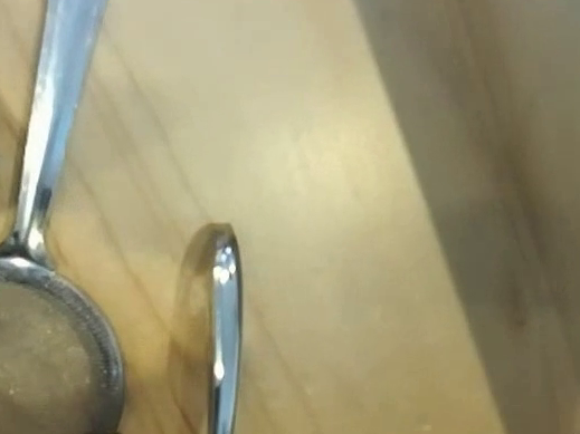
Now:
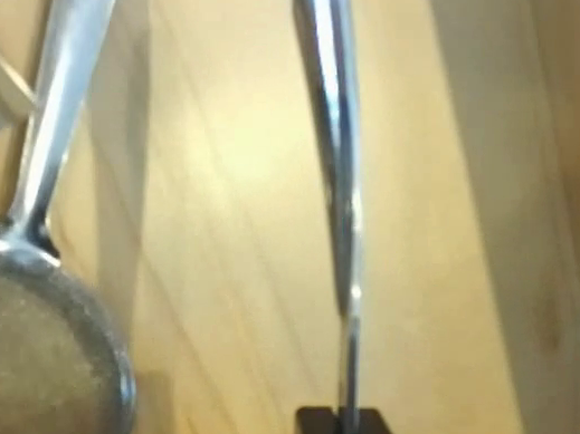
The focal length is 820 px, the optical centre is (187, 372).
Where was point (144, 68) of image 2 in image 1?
[118, 114]
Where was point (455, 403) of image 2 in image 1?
[424, 381]
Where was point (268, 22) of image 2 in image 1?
[221, 68]
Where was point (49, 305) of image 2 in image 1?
[48, 305]
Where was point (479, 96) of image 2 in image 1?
[423, 112]
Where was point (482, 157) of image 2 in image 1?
[430, 164]
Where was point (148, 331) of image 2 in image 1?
[135, 325]
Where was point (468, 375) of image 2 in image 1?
[435, 356]
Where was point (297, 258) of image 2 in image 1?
[262, 259]
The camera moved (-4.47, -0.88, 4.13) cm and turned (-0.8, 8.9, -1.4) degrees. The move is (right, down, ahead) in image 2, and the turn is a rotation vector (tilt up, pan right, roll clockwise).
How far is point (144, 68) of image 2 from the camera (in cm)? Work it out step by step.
Match in image 1: (118, 114)
Lens distortion: small
With the camera's turn undone = (118, 114) rotated by (0.8, -8.9, 1.4) degrees = (-7, 91)
Shift in x = -7 − 144 = -151 px
Pixels from centre = -7 − 187 = -194 px
Depth = (focal length × move right − pixels from centre × move ahead) ÷ shift = (820 × (-4.47) − (-194) × 4.13) ÷ (-151) = (-3665.4 − (-801.22)) ÷ (-151) = -2864.18 ÷ (-151) = 19.0 cm
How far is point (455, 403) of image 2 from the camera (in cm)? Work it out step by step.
Match in image 1: (424, 381)
Lens distortion: small
With the camera's turn undone = (424, 381) rotated by (0.8, -8.9, 1.4) degrees = (291, 374)
Shift in x = 291 − 455 = -164 px
Pixels from centre = 291 − 187 = 104 px
Depth = (focal length × move right − pixels from centre × move ahead) ÷ shift = (820 × (-4.47) − 104 × 4.13) ÷ (-164) = (-3665.4 − 429.52) ÷ (-164) = -4094.92 ÷ (-164) = 25.0 cm
